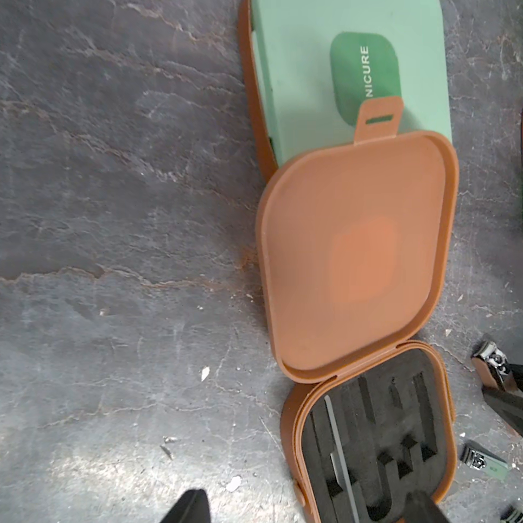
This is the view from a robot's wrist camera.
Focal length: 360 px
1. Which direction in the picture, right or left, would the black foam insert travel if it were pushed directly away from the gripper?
right
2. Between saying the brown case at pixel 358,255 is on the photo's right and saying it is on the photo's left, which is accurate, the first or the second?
the first
